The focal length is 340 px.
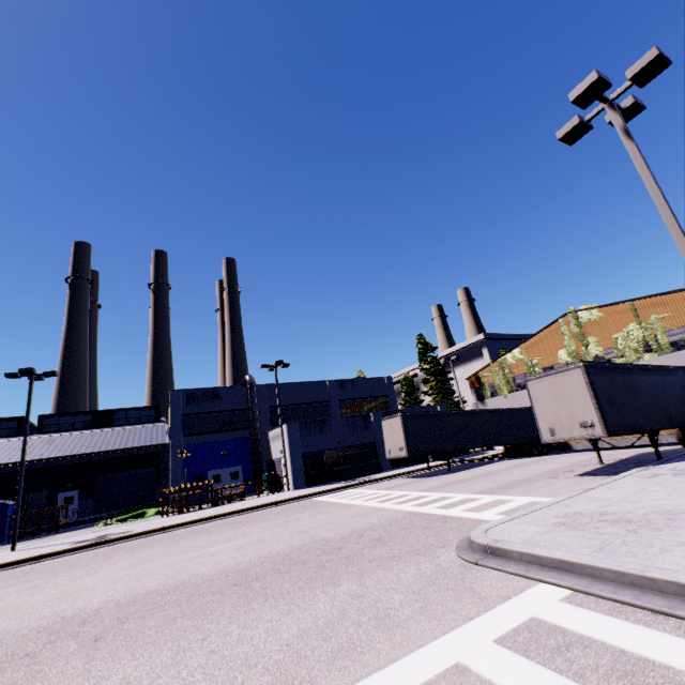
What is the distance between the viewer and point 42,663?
18.8ft

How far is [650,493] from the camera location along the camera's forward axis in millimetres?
8570

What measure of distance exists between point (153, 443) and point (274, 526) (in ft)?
71.6

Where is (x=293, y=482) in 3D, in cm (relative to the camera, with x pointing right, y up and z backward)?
(-367, -1051, -2578)

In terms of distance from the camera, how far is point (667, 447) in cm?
2039

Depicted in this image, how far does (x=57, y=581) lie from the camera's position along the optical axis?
36.6 ft

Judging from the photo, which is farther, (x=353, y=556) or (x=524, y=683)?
(x=353, y=556)

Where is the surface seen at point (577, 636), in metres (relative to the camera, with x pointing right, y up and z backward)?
(2.81, -3.51, -4.09)

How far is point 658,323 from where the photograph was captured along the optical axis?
23.0m

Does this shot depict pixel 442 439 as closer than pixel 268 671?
No

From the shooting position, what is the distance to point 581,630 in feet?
13.7

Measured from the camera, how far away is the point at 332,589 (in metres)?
6.73

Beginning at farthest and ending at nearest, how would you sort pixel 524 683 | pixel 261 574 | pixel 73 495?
1. pixel 73 495
2. pixel 261 574
3. pixel 524 683

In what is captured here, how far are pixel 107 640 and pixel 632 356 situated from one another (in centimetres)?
3098

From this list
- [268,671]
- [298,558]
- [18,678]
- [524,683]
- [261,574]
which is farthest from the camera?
[298,558]

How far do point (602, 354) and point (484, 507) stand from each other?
21537mm

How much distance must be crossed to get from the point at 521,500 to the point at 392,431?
42.2 ft

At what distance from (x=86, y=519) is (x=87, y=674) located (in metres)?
31.9

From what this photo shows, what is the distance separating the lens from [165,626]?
6.33m

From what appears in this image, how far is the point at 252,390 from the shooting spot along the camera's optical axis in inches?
1328

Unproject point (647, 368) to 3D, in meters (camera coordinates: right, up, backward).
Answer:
(13.63, -1.17, -15.34)

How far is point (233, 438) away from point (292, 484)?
373 inches
